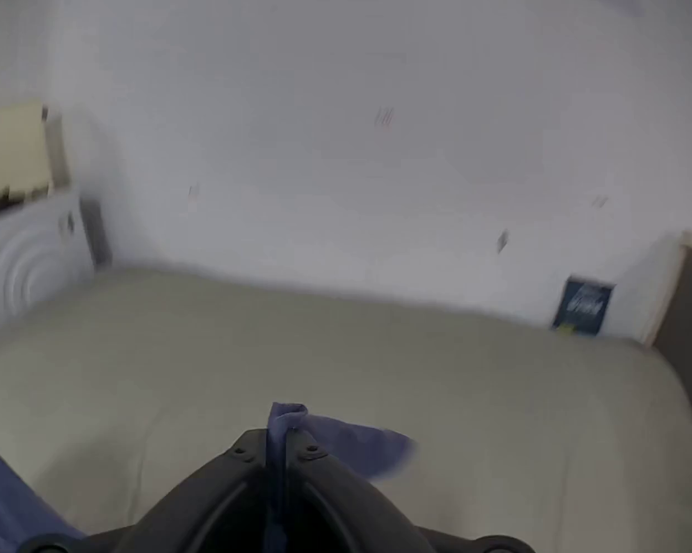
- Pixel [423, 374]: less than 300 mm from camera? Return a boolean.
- False
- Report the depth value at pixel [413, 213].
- Pixel [413, 213] sits about 83.8 cm away.
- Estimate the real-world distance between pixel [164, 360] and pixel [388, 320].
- My estimate is 53.6 cm.
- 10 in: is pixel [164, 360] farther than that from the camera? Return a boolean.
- True
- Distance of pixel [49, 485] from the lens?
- Close to 25.2 cm.
